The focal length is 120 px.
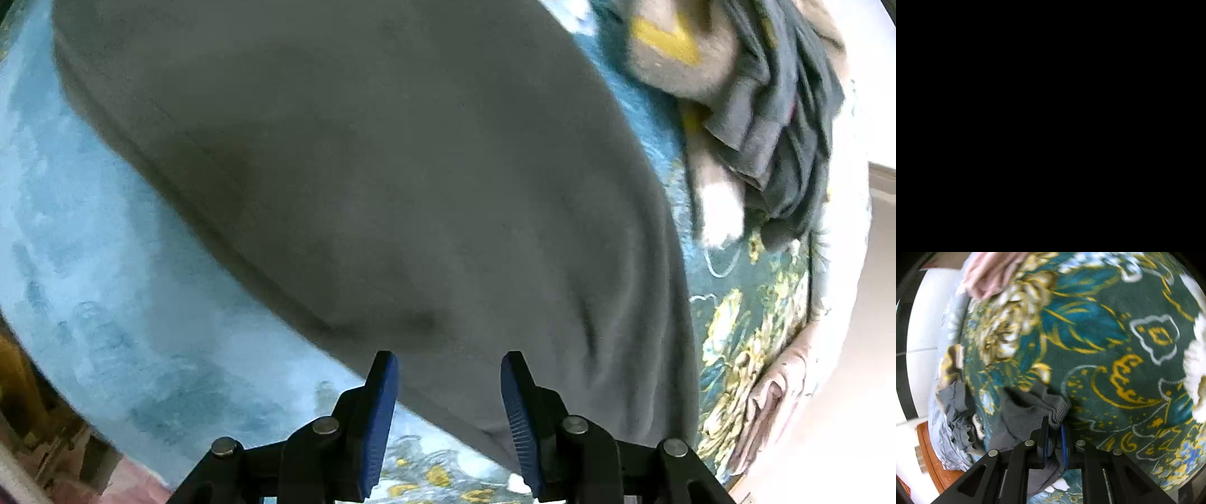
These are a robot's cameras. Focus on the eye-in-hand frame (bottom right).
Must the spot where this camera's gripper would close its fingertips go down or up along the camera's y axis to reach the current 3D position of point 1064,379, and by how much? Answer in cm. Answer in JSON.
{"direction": "up", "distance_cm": 4.6}

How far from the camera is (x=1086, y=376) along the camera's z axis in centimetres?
12.4

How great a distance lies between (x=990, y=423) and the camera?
0.935ft

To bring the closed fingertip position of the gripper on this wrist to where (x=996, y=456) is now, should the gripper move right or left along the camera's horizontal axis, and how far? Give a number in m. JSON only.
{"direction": "left", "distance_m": 0.037}

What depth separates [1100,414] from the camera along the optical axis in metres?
0.121

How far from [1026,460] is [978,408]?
0.332 meters

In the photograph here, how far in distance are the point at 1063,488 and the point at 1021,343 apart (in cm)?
28.3

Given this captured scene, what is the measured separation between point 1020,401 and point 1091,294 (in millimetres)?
176

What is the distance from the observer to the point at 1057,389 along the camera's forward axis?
0.147 m

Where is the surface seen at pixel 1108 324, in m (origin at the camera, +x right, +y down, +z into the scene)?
(0.058, -0.066, 0.101)

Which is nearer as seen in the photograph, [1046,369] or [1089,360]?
[1089,360]

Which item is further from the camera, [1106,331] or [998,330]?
[998,330]

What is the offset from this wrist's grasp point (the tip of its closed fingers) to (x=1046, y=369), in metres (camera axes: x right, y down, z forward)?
(-0.008, -0.060, 0.022)

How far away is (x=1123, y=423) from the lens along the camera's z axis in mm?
108

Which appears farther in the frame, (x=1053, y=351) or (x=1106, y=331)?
(x=1053, y=351)

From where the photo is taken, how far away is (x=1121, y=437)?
0.111m

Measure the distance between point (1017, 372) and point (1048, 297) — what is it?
12.5 cm

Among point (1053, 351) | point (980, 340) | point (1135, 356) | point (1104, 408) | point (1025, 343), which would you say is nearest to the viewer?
point (1135, 356)

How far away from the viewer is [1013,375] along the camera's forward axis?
7.49 inches

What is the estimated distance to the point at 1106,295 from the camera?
9.3 cm

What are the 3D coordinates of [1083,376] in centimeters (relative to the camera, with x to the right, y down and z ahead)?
(3.4, -1.2, 12.6)

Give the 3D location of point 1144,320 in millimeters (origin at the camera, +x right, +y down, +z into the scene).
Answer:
(93, -67, 79)

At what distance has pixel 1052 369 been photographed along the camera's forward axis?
146mm

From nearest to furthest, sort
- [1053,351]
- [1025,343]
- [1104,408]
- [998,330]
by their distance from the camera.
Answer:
[1104,408] → [1053,351] → [1025,343] → [998,330]

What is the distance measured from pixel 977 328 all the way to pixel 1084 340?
0.989 feet

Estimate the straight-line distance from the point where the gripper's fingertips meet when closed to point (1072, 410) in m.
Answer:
0.027

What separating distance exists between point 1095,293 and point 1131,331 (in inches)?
2.39
